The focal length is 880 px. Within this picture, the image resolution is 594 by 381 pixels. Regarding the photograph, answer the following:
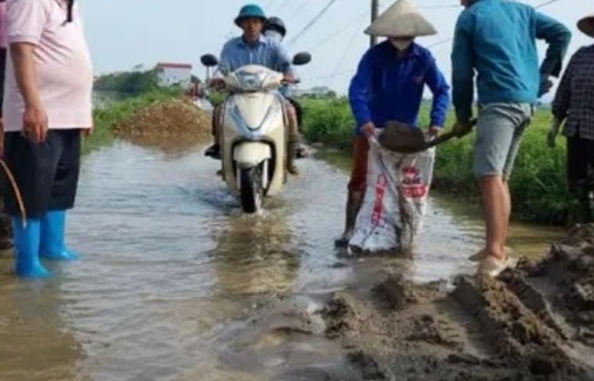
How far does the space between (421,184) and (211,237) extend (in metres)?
1.74

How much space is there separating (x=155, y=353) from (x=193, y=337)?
272 mm

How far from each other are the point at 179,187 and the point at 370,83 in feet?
15.9

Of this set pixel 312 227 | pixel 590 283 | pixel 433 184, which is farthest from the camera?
pixel 433 184

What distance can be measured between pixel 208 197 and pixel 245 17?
2382mm

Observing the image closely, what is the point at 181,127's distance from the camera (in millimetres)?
23554

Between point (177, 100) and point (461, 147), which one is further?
point (177, 100)

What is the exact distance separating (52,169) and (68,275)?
634mm

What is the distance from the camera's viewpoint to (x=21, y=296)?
4692 mm

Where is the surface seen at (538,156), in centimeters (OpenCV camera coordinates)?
(245, -34, 877)

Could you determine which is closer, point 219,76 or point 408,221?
point 408,221

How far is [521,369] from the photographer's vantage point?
3207 mm

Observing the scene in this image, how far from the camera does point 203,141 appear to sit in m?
22.2

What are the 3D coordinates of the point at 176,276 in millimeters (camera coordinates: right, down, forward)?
(-698, 501, 5279)

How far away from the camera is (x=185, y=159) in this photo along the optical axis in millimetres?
15532

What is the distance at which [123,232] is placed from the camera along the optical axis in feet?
23.1

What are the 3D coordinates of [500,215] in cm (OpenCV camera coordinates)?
(124, 15, 533)

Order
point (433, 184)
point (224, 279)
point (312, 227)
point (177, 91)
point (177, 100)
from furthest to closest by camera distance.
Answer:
point (177, 91)
point (177, 100)
point (433, 184)
point (312, 227)
point (224, 279)

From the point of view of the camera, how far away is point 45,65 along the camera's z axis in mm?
4865

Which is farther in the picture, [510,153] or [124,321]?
[510,153]

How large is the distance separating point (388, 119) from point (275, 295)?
2015 mm

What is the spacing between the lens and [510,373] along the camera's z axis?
316 cm

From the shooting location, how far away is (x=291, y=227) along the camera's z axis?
24.4 ft
